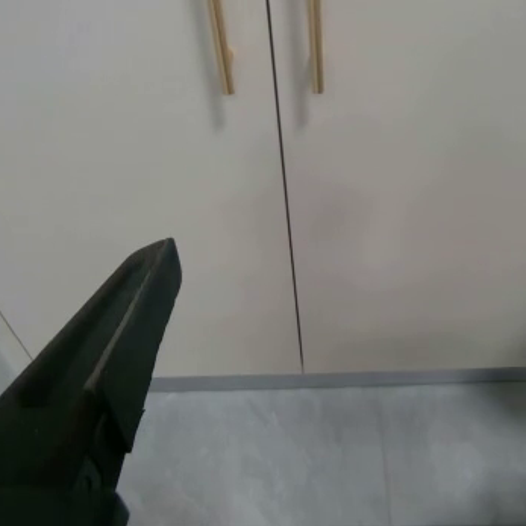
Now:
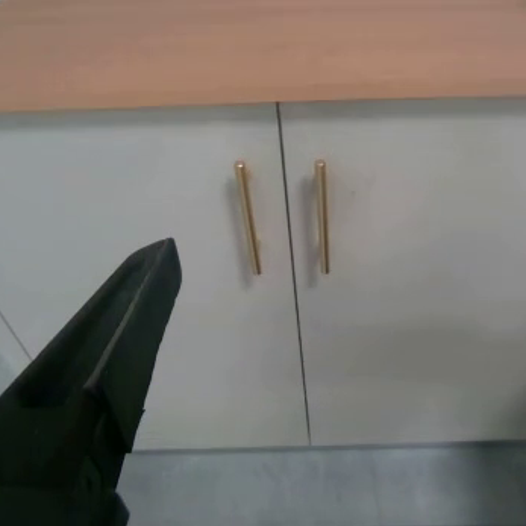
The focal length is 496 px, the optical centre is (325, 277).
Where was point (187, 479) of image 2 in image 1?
[160, 418]
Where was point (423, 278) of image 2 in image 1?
[443, 114]
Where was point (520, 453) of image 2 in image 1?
out of view
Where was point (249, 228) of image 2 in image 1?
[214, 2]
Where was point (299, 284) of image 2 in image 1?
[285, 122]
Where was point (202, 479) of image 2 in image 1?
[178, 418]
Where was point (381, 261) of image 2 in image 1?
[390, 84]
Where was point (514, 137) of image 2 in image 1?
out of view
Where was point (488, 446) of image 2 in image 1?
[511, 382]
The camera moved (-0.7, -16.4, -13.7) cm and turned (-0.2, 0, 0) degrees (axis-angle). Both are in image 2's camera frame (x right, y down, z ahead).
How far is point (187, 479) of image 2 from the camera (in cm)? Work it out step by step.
In image 1: (160, 418)
Lens distortion: small
With the camera's turn undone = (160, 418) rotated by (0.2, 0, 0) degrees = (160, 416)
Shift in y = 416 - 479 = -63 px
Pixels from centre = 416 - 277 = 139 px
Depth = (focal length · move down - pixels from centre · move ahead) / shift = (496 · (-16.4) - 139 · (-13.7)) / (-63) = (-8134.4 - (-1904.3)) / (-63) = -6230.1 / (-63) = 98.9 cm
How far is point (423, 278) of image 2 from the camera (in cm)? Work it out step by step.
In image 1: (443, 114)
Lens distortion: small
With the camera's turn undone = (443, 114) rotated by (0.2, 0, 0) degrees = (443, 112)
Shift in y = 112 - 278 = -166 px
Pixels from centre = 112 - 277 = -165 px
Depth = (focal length · move down - pixels from centre · move ahead) / shift = (496 · (-16.4) - (-165) · (-13.7)) / (-166) = (-8134.4 - 2260.5) / (-166) = -10394.9 / (-166) = 62.6 cm
